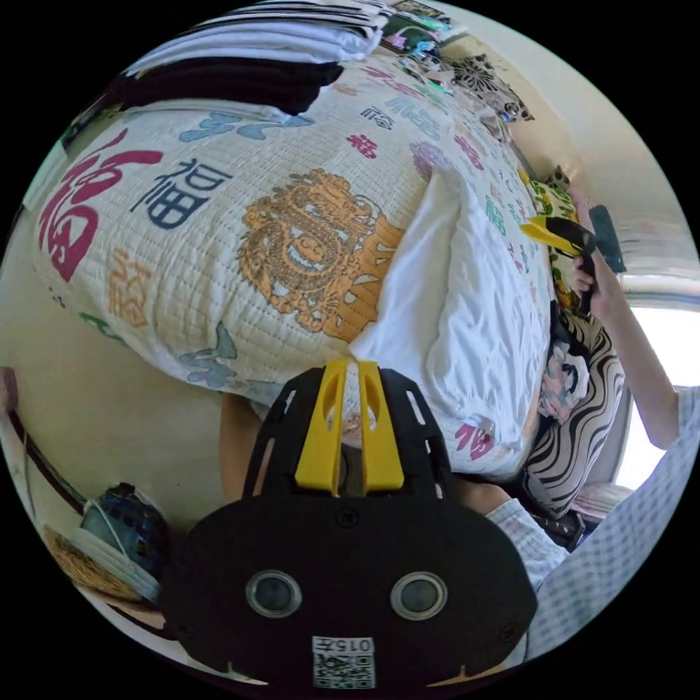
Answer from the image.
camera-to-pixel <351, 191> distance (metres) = 0.216
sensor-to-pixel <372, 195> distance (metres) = 0.232
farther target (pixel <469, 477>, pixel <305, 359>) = pixel <469, 477>
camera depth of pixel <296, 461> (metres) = 0.065
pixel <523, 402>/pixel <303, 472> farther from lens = pixel <523, 402>
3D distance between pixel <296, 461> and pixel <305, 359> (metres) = 0.146
